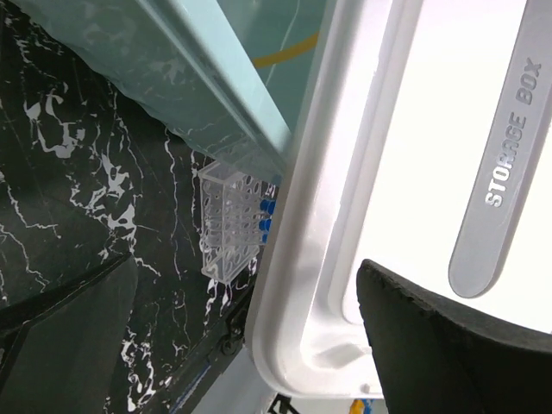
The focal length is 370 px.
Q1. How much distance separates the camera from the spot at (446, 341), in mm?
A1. Approximately 69 millimetres.

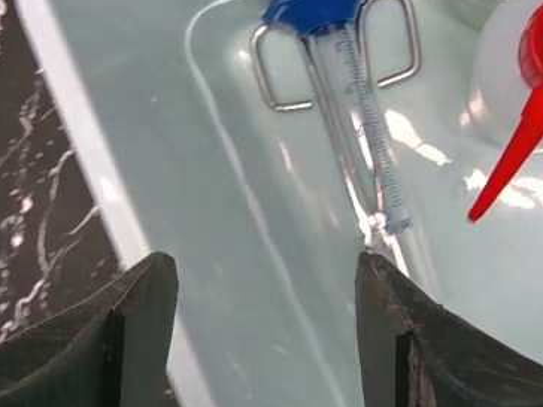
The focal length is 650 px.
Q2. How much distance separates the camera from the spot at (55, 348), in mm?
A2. Approximately 90 millimetres.

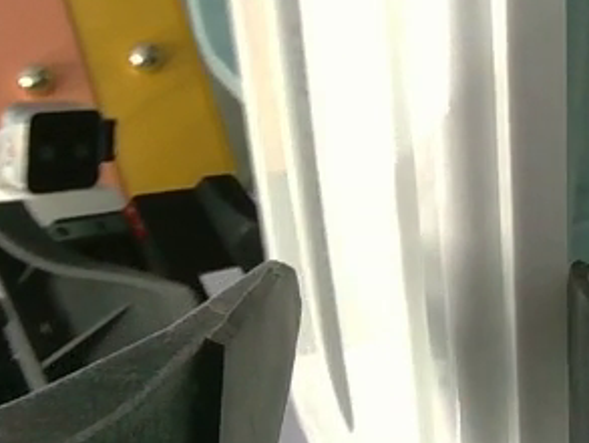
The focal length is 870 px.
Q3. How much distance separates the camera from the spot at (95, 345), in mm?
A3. Approximately 381 millimetres.

